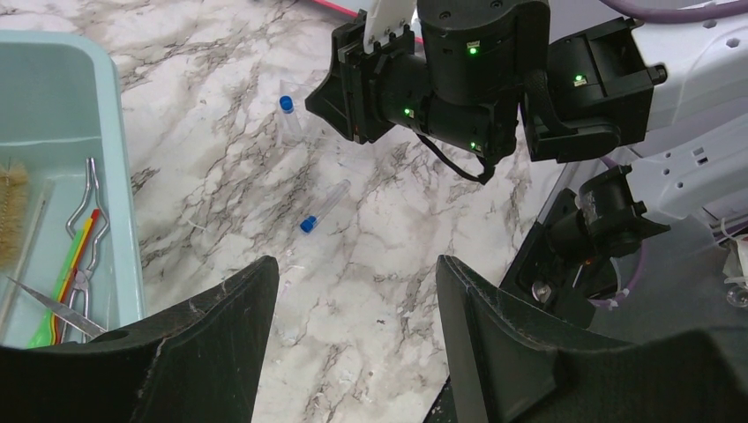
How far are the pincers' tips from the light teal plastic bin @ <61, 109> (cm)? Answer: 32.2
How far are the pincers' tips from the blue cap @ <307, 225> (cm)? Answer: 27.7
